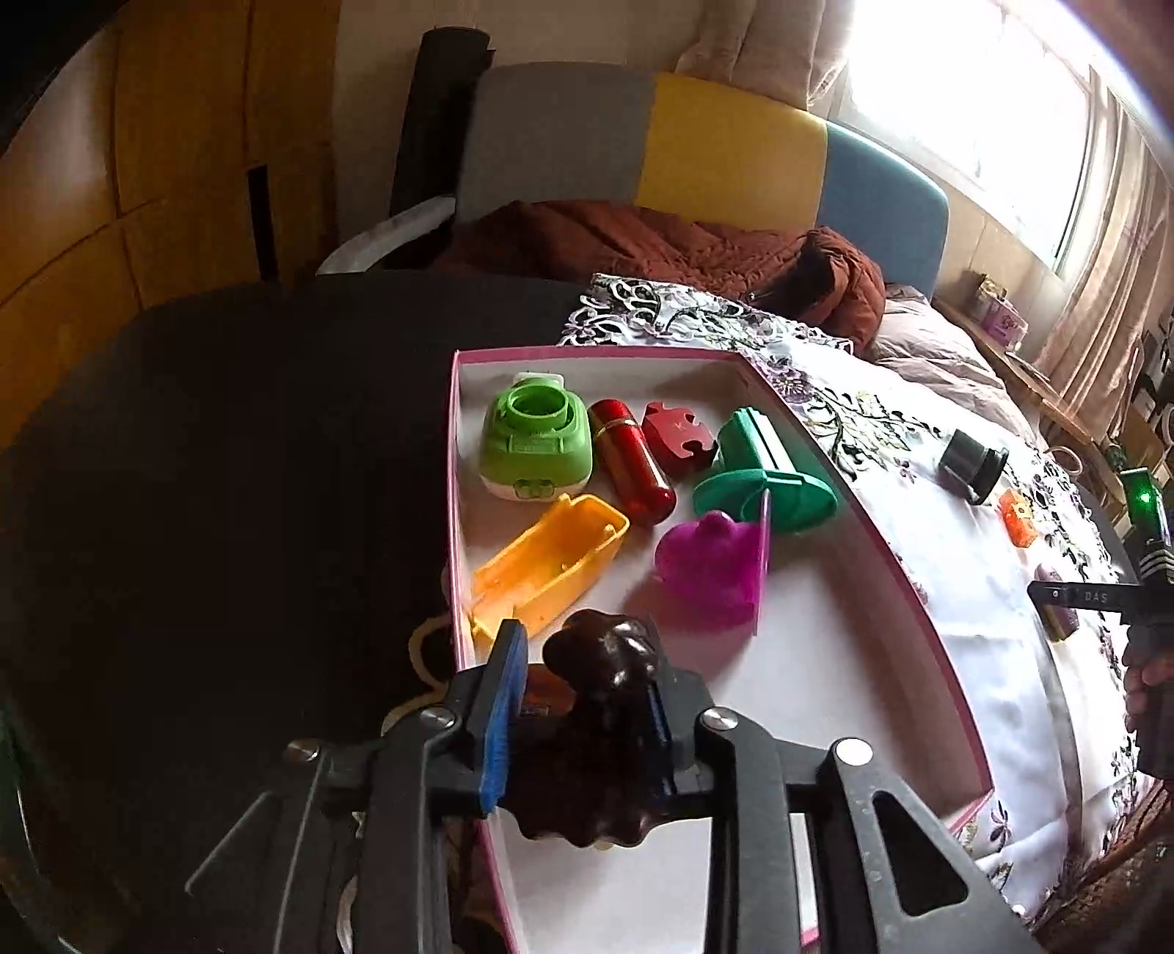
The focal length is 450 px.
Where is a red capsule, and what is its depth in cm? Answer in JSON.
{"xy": [632, 470], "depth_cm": 19.4}
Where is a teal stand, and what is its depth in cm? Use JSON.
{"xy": [764, 478], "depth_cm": 17.8}
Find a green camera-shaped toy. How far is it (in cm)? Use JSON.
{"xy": [536, 445], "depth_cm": 17.9}
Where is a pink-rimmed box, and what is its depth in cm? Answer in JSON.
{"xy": [858, 518], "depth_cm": 18.6}
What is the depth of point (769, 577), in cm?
18.9
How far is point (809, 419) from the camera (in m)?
0.290
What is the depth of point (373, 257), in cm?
52.5
